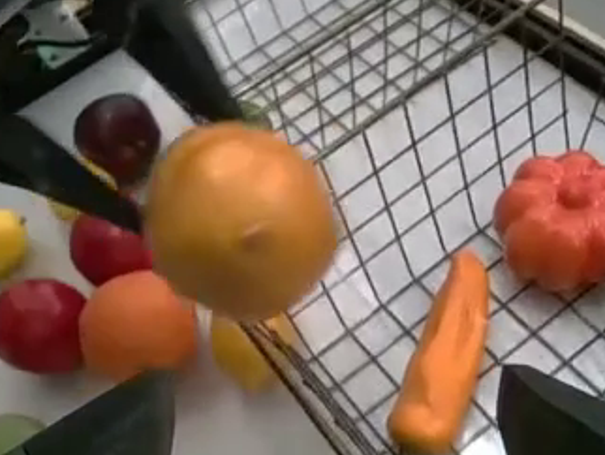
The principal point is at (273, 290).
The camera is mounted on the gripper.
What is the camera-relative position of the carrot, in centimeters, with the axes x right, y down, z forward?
[9.1, 3.5, 33.9]
